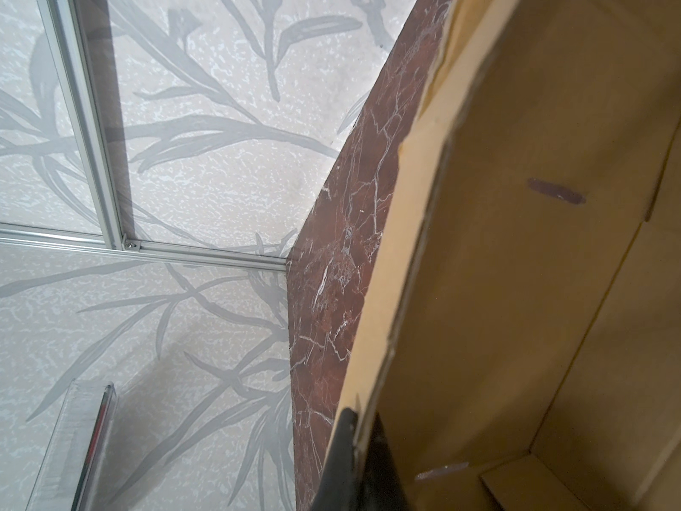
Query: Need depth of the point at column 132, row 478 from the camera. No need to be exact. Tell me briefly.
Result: 545 millimetres from the camera.
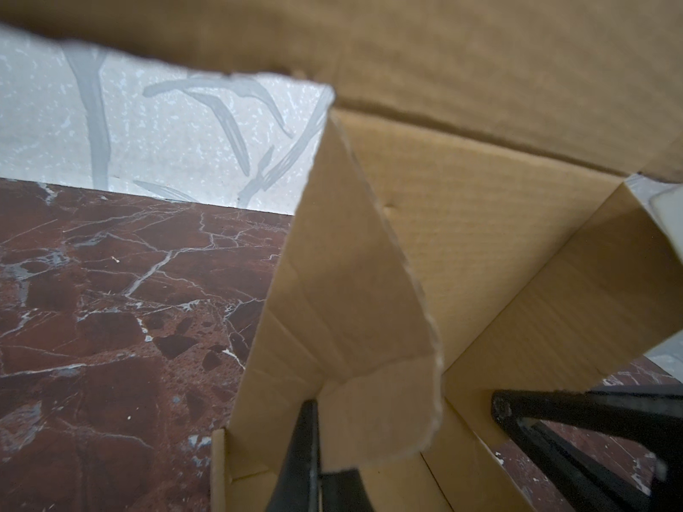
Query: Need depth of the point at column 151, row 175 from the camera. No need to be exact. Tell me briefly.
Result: 422 millimetres from the camera.
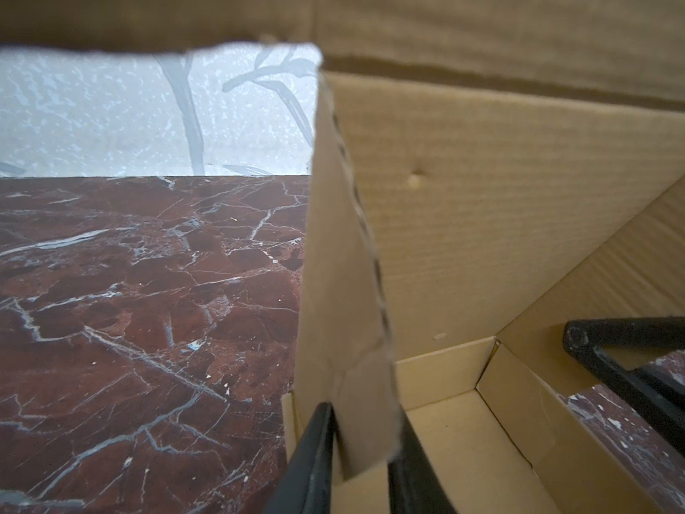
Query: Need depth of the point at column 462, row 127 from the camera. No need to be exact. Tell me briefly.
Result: 63 millimetres from the camera.
